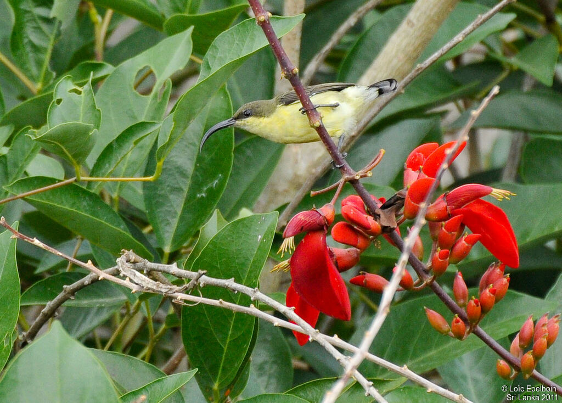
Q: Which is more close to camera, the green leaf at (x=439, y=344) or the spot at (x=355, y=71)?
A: green leaf at (x=439, y=344)
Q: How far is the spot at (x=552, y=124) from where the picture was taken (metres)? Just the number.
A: 0.645
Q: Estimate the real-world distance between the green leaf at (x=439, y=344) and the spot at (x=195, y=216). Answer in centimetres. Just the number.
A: 13.7
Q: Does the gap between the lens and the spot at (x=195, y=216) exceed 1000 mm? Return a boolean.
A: False
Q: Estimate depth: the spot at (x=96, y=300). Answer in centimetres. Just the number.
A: 50.0
